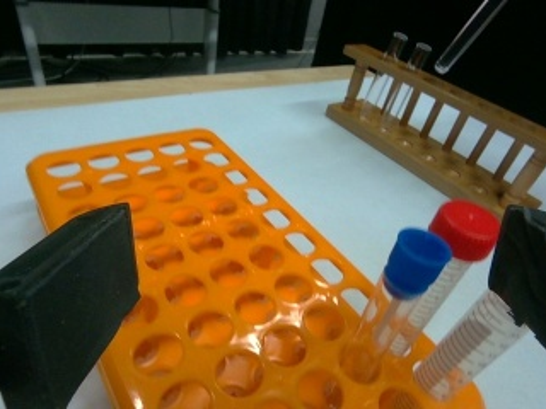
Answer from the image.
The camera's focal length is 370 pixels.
Would you be wrong to say the red cap at (464, 225) is in neither the centre nor the right of the picture? -> yes
Is a left pan the correct fix for the blue cap at (420, 256) being off-centre? -> no
